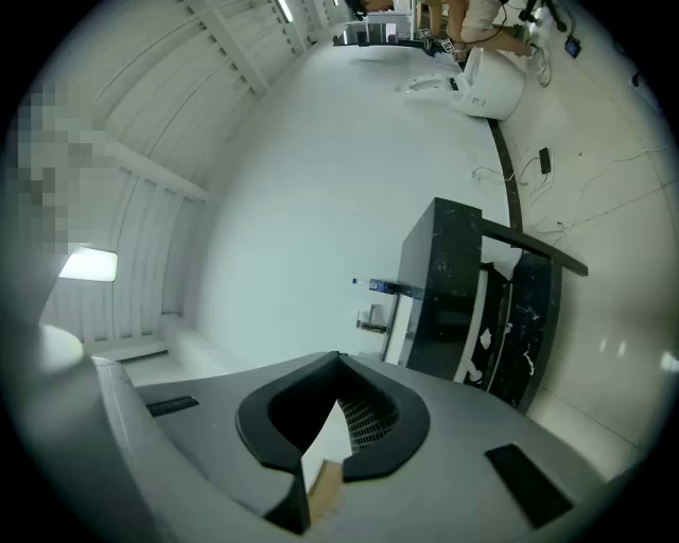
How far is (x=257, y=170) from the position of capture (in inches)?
53.99

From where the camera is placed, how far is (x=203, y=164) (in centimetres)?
145.1

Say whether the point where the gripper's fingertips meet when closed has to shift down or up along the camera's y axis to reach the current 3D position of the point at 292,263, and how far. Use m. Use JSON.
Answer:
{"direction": "up", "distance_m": 0.103}

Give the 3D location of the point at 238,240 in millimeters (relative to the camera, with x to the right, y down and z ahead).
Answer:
(-921, -274, 1315)

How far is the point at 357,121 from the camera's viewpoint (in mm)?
1214

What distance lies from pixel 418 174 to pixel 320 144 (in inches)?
35.67

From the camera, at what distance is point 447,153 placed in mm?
1013

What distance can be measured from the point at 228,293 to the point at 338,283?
1.027m

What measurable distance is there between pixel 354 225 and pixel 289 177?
0.767 meters

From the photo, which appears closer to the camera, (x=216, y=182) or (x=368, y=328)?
(x=368, y=328)

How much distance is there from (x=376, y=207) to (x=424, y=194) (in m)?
0.380

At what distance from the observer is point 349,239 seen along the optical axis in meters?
1.106

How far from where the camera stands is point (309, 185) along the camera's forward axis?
48.10 inches

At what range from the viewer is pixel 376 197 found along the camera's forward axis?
109.6 cm

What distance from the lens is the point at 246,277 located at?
4.109 ft

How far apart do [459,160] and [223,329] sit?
2.566 m

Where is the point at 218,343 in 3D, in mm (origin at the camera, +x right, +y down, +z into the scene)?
(-1184, 716, 1274)

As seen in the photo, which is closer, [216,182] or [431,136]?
[431,136]

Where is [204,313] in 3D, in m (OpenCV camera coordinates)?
(-1.391, 0.448, 1.342)

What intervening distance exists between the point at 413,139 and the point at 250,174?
1579 mm

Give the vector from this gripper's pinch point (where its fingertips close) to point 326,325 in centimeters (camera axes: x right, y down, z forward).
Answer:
(-8.2, 33.0, 97.5)

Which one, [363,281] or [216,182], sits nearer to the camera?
[363,281]

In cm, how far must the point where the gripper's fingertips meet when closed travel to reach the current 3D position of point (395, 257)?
101.0

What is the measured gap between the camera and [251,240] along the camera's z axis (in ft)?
4.197

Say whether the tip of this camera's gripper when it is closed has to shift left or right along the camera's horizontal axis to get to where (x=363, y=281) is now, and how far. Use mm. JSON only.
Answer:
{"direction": "right", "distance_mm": 170}
